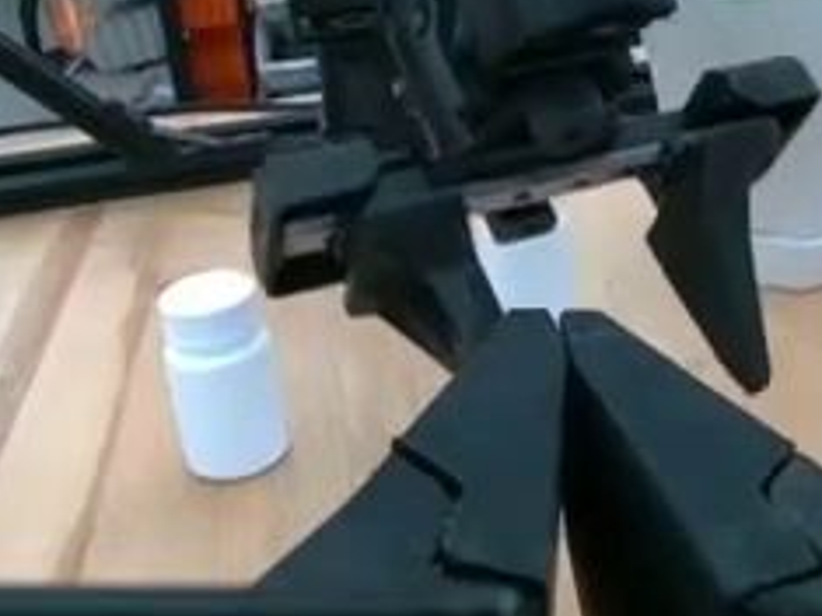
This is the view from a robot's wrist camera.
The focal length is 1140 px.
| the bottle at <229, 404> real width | 40 mm. |
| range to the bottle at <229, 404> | 417 mm. |
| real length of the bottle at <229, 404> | 78 mm. |
